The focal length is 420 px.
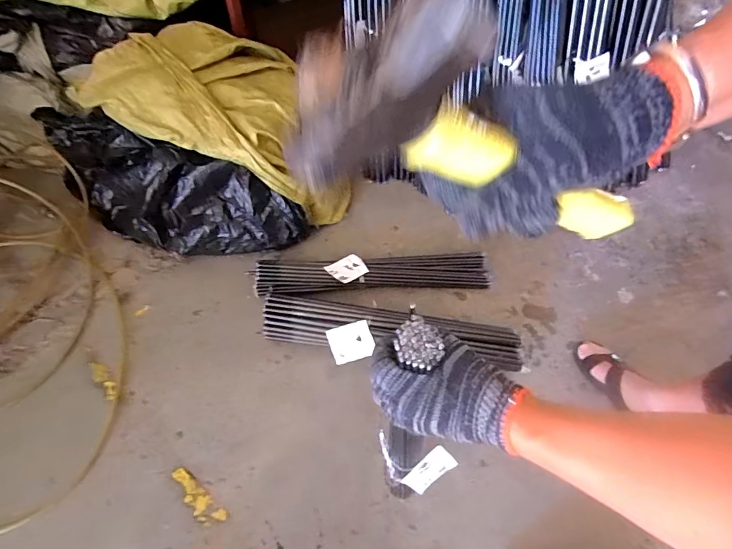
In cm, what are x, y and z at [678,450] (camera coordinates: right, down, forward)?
(17.1, 9.6, 23.2)

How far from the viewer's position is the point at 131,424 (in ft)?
2.806

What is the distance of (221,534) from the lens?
756mm

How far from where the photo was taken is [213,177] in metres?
1.009

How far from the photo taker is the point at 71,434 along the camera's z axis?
32.89 inches

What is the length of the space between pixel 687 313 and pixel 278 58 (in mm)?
1210

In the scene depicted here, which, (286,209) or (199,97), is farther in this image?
(286,209)

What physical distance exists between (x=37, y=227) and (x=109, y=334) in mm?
421

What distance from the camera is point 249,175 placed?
1.001 m

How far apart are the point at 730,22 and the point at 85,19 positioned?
130.0 cm

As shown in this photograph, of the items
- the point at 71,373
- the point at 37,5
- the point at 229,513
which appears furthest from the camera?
the point at 37,5

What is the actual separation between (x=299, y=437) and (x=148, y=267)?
580 mm

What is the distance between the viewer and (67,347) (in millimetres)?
949

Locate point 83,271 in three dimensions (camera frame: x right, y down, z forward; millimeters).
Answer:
(-700, -8, 1051)

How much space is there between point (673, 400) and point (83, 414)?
111.4cm

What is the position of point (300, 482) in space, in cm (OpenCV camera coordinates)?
(-12.6, 40.0, 81.4)

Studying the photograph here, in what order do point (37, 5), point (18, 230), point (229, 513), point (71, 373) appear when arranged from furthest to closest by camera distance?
1. point (18, 230)
2. point (37, 5)
3. point (71, 373)
4. point (229, 513)

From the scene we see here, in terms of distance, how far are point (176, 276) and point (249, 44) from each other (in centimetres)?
59.9

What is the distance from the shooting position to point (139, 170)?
41.07 inches

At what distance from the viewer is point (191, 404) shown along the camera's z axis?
88.6cm

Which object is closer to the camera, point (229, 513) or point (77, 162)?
point (229, 513)

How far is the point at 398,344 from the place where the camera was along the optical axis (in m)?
0.341

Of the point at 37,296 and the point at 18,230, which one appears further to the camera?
the point at 18,230
